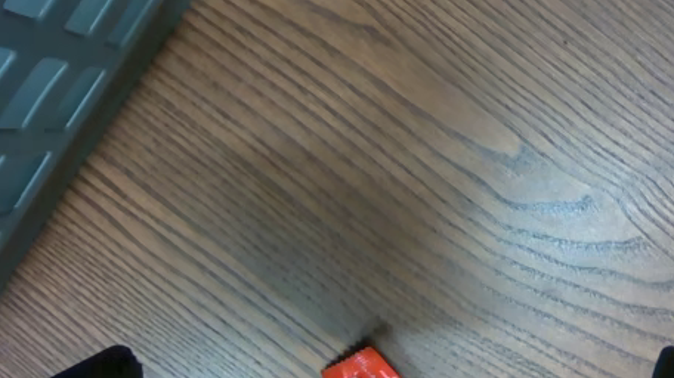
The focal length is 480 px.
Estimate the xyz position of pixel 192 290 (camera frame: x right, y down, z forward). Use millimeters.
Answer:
(-68, 48, 235)

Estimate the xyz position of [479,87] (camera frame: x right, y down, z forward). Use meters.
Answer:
(0.064, -0.045, 0.211)

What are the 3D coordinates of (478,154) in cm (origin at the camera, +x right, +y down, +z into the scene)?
(6.4, -1.6, 21.3)

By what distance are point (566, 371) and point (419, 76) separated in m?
0.154

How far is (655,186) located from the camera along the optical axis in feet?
0.662

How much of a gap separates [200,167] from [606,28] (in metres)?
0.194

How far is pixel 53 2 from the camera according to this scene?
148 mm

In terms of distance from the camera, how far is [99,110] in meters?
0.215

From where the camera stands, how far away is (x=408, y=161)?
0.217 metres

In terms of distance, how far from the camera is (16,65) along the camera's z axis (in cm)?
15.1

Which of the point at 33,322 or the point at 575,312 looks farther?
the point at 33,322

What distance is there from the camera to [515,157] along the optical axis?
21.0 centimetres

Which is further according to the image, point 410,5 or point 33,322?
point 33,322

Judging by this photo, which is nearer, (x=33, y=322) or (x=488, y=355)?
(x=488, y=355)

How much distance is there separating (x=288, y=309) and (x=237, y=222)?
0.156ft

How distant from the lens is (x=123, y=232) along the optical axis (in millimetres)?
239

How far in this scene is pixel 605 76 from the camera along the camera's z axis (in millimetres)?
203

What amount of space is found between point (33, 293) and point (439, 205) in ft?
0.658

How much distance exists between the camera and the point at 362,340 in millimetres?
225

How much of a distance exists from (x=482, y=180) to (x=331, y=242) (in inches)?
2.95

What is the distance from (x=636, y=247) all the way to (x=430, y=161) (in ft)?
0.335
